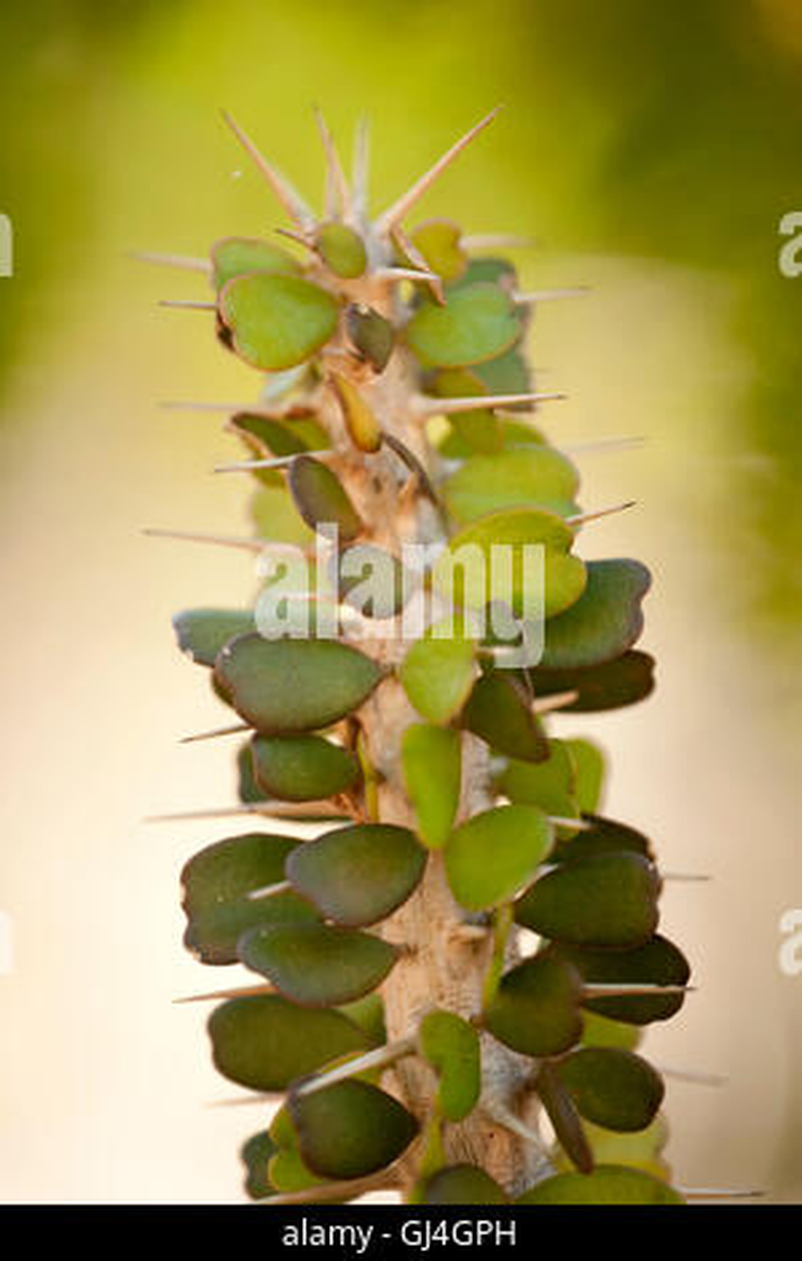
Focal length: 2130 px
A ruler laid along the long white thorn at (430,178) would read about 1.9 cm.
